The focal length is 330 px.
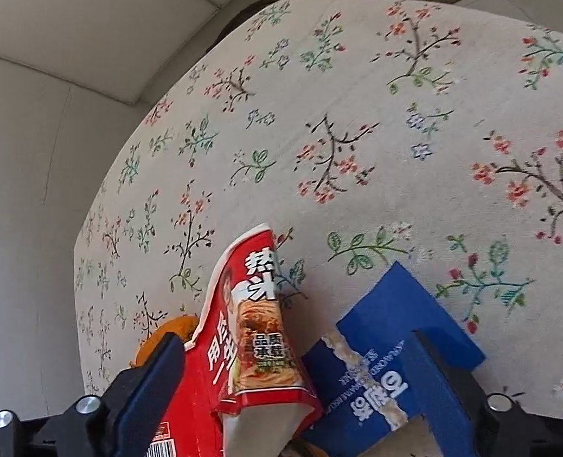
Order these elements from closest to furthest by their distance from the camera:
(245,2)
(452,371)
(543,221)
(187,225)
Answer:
1. (452,371)
2. (543,221)
3. (187,225)
4. (245,2)

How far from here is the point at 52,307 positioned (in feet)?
1.655

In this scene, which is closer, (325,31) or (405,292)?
(405,292)

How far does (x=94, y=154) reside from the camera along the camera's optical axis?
72.4 cm

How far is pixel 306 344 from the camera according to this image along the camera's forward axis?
0.547ft

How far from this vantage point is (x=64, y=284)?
21.41 inches

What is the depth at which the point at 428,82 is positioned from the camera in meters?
0.154

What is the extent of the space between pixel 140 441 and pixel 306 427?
0.086 meters

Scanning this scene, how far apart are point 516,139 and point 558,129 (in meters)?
0.022

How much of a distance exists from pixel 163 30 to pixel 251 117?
0.696 metres

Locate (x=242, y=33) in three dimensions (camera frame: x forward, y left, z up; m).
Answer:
(0.261, 0.036, 0.174)

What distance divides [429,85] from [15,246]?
2.231ft

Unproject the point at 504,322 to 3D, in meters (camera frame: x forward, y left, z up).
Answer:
(0.109, -0.090, -0.037)

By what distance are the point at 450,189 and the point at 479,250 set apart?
1.21 inches

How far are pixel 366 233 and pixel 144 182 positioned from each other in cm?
21.9

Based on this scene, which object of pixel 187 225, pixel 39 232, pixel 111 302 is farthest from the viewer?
pixel 39 232

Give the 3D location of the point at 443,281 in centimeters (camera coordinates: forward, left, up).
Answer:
(13.0, -6.9, -2.2)

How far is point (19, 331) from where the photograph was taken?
0.432 meters

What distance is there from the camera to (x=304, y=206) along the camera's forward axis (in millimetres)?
183

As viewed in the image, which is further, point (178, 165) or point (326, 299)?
point (178, 165)

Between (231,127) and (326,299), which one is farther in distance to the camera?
(231,127)

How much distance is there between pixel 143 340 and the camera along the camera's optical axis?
26.3 cm

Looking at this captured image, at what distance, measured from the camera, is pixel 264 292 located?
128 mm
